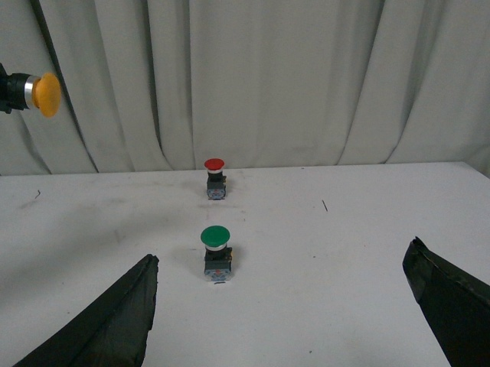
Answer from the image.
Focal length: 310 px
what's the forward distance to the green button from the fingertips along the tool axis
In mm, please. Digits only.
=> 238
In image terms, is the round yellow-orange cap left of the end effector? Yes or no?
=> Yes
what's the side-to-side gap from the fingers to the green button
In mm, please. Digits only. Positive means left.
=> 48
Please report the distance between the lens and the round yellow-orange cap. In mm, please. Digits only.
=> 311
